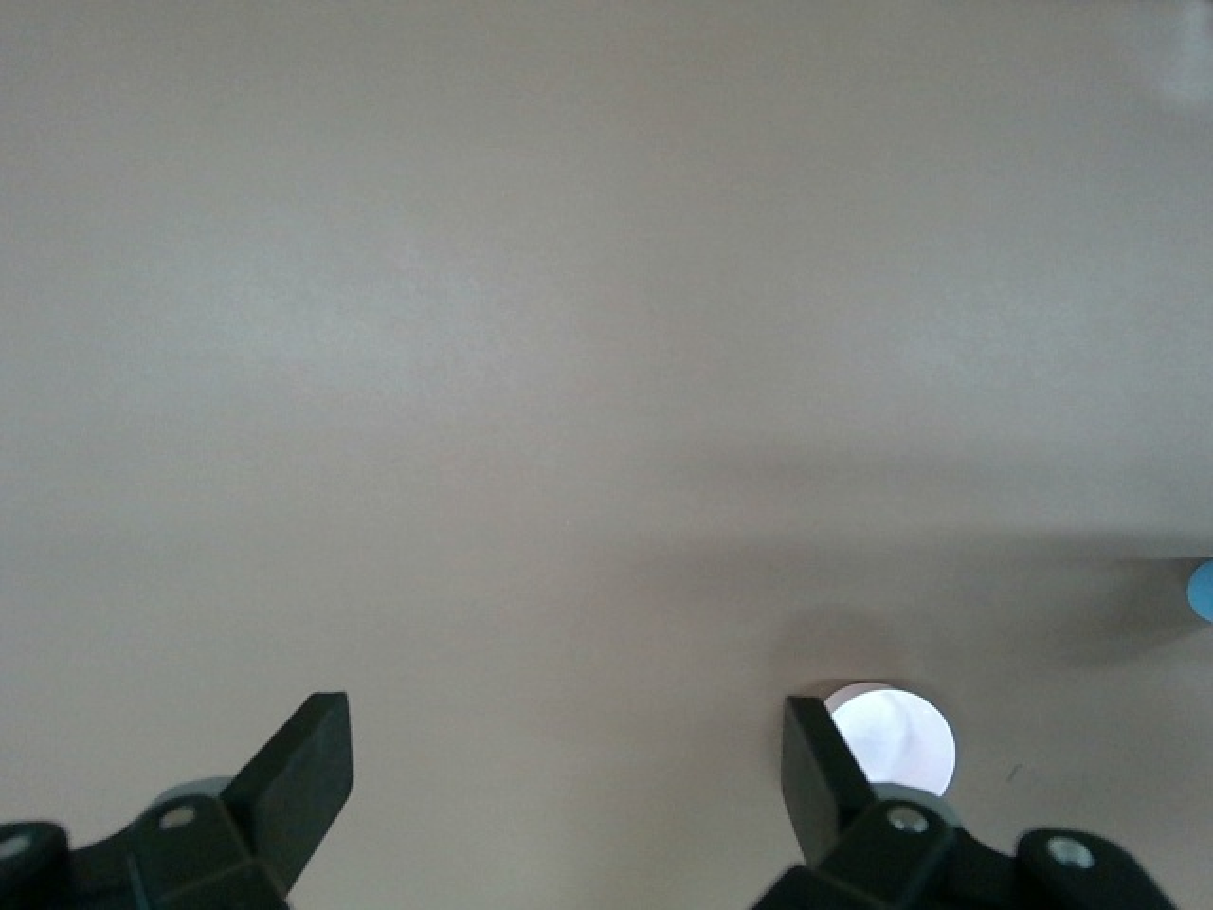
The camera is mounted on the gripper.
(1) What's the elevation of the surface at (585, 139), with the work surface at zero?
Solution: About 0.0 inches
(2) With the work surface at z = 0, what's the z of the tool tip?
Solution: About 17.7 inches
